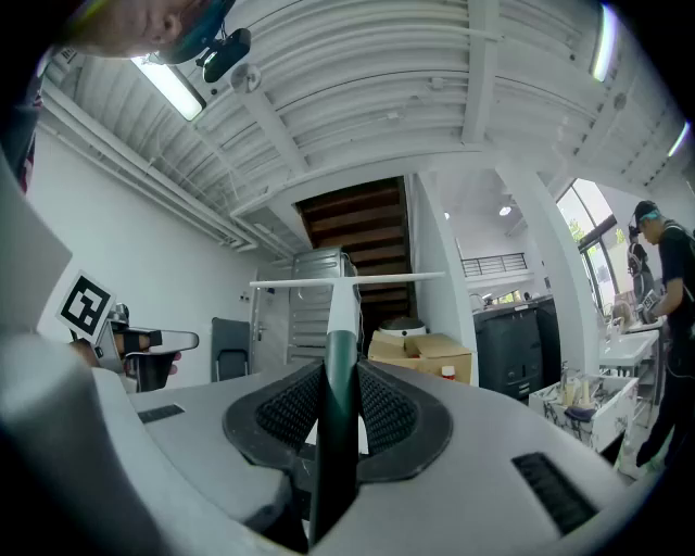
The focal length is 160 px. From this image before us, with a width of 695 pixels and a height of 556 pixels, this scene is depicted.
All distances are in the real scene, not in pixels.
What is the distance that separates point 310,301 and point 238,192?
63.86 inches

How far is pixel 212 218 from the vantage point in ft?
5.182

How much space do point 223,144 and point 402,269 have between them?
8.520 feet

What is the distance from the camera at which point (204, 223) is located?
1.657 m

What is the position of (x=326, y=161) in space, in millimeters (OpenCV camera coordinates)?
(-216, -1149, 1426)

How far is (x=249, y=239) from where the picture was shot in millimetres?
2044

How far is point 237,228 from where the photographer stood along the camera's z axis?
1838mm

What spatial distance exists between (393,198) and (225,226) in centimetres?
205.4

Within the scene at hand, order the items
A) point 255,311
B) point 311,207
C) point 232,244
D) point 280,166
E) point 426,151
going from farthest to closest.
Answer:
point 255,311
point 232,244
point 311,207
point 280,166
point 426,151

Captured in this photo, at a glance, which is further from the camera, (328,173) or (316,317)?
(328,173)

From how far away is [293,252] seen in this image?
264.4 centimetres

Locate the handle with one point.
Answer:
[332, 380]

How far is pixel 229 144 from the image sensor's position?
1.115m

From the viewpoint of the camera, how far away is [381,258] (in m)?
2.185

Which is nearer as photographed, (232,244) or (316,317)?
(316,317)

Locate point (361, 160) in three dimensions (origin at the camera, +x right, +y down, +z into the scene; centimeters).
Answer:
(11.5, -103.9, 127.9)

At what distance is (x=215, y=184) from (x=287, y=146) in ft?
3.448

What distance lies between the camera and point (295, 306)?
4.327ft
